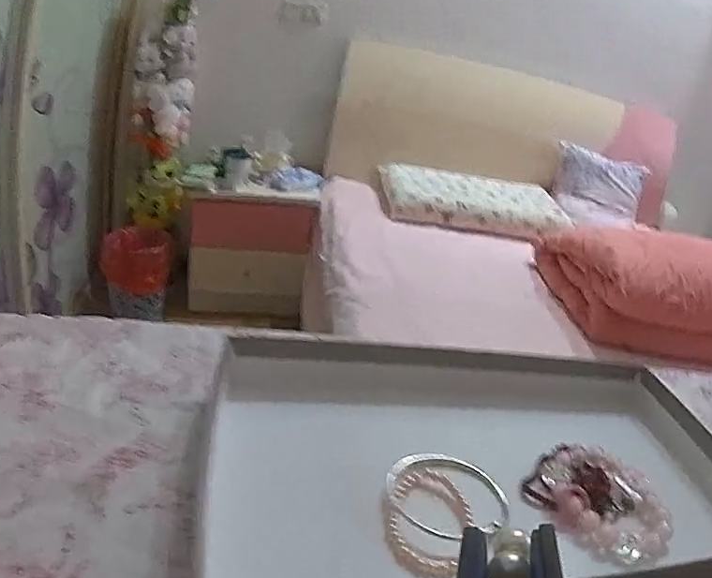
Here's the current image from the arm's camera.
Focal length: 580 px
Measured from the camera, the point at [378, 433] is 352 mm away.
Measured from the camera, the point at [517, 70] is 2211 mm away.
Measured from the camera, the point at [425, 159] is 2250 mm away.
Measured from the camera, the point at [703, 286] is 1213 mm away.
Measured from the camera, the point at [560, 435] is 371 mm away.
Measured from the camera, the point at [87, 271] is 2087 mm away.
